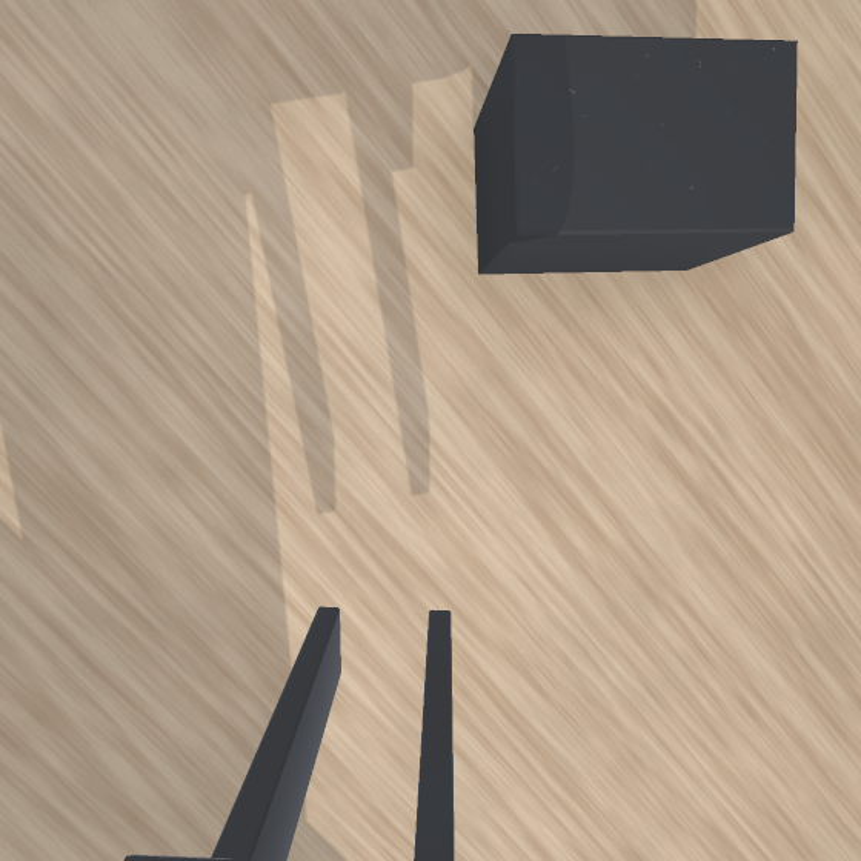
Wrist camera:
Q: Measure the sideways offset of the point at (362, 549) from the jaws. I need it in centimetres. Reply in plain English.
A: From here, 1 centimeter left.
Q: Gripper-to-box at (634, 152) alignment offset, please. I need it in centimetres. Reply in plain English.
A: That's 7 centimeters right and 13 centimeters up.
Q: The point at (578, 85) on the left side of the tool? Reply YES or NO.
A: NO.
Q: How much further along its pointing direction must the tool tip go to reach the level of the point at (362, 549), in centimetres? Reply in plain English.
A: 3 centimeters from the fingertips.
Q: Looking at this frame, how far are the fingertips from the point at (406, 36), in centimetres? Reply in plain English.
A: roughly 19 centimeters
